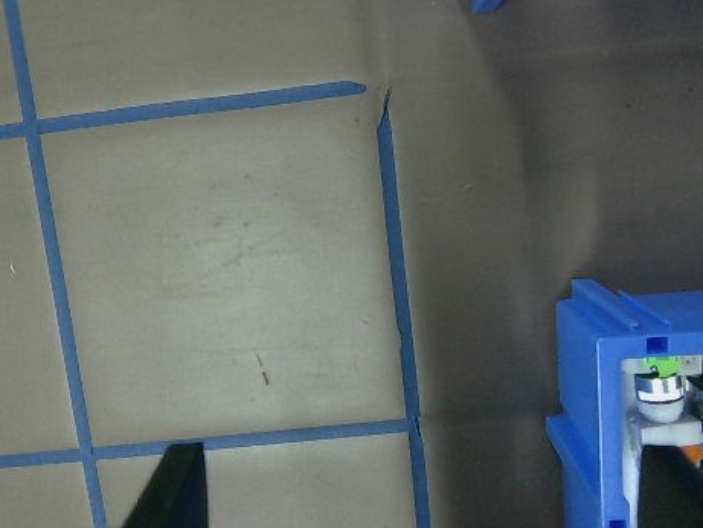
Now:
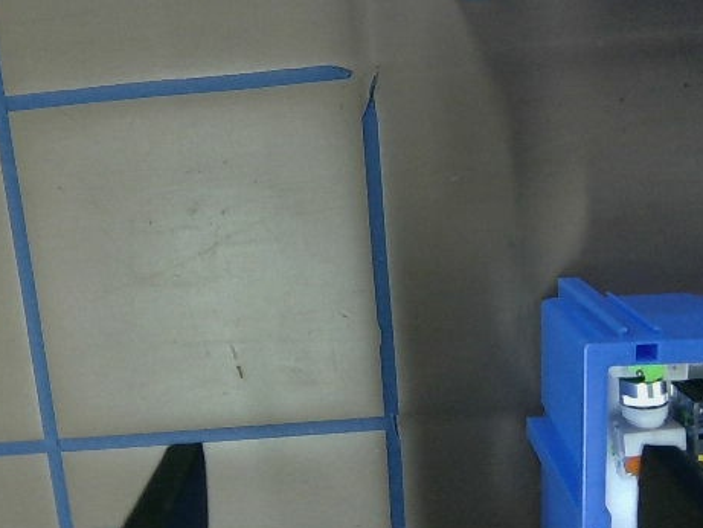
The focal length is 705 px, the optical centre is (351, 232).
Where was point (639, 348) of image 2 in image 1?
[650, 341]
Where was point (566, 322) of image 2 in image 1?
[580, 321]
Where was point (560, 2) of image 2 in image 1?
[565, 14]
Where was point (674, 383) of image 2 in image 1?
[689, 378]
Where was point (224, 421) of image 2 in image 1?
[252, 427]
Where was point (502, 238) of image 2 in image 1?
[516, 243]
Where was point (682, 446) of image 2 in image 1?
[692, 441]
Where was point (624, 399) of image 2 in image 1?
[640, 394]
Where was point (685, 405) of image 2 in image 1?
[700, 399]
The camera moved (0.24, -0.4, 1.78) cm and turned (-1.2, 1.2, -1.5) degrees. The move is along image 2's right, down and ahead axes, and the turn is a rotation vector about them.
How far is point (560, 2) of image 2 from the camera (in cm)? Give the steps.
In image 1: (565, 14)
Lens distortion: small
Without the rotation = (565, 14) rotated by (1.2, -1.2, 1.5) degrees = (556, 5)
Shift in x = 556 − 560 = -4 px, too small to triangulate
Estimated depth ≈ 43.7 cm
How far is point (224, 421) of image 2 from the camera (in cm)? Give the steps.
In image 1: (252, 427)
Lens distortion: small
Without the rotation = (252, 427) rotated by (1.2, -1.2, 1.5) degrees = (233, 409)
Shift in y = 409 − 421 = -12 px
Pixels from centre = 409 − 232 = 177 px
Depth = (focal length × move down − pixels from centre × move ahead) / shift = (705 × (-0.4) − 177 × 1.78) / (-12) = (-282 − 315.06) / (-12) = -597.06 / (-12) = 49.8 cm
